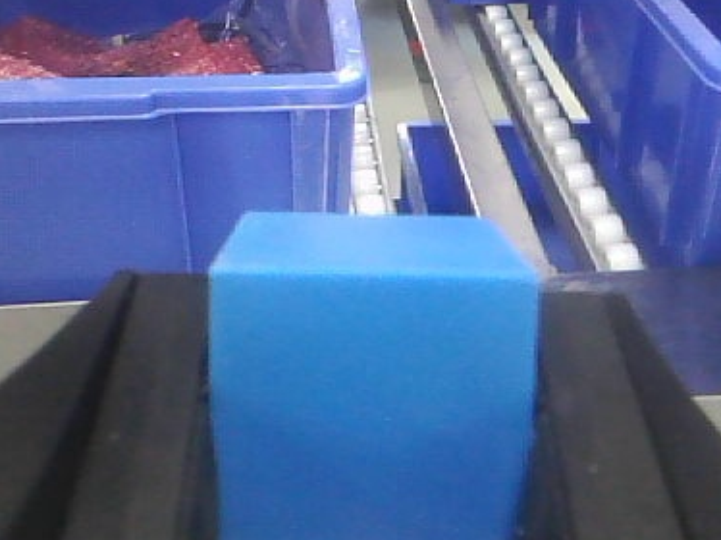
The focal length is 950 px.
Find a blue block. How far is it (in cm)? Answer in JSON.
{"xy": [374, 392], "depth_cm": 9.8}
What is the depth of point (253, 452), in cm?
10.1
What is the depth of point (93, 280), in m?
0.575
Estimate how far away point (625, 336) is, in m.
0.105
